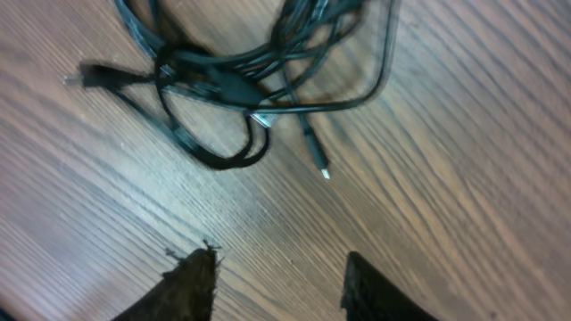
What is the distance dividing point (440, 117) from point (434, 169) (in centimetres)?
3.4

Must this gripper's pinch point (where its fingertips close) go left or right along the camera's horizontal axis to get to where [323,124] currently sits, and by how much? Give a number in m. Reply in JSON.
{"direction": "right", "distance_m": 0.026}

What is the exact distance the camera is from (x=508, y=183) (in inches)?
7.25

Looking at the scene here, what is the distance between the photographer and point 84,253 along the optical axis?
23.5cm

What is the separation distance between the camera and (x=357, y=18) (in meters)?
0.167

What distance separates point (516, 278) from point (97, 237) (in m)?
0.314

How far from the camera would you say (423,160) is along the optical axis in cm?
18.6

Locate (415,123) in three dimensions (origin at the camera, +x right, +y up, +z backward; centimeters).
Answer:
(8.3, 2.2, -18.0)

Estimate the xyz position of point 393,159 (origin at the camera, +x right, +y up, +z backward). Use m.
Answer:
(0.072, 0.000, -0.187)

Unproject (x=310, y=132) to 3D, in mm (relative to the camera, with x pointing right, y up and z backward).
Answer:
(18, 17, -188)

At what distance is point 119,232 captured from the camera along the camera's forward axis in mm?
226

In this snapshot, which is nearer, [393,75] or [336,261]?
[393,75]

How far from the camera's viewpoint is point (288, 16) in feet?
0.557

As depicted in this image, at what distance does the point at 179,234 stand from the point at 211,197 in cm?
4.2

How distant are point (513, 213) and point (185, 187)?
224mm

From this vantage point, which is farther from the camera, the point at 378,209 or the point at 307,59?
the point at 378,209

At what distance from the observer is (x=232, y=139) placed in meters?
0.195

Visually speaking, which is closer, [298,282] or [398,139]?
[398,139]

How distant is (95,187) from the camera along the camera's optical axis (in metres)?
0.217

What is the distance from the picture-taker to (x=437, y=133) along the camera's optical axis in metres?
0.180

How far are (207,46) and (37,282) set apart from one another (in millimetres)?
253

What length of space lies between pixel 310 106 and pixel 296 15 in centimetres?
5.4

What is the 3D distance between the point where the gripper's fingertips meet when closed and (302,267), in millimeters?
132

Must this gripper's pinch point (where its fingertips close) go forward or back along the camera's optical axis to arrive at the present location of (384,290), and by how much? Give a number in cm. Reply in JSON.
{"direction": "back", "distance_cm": 2.8}

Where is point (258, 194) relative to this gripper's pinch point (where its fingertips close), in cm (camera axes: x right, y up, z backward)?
(-1.7, 1.0, -11.0)
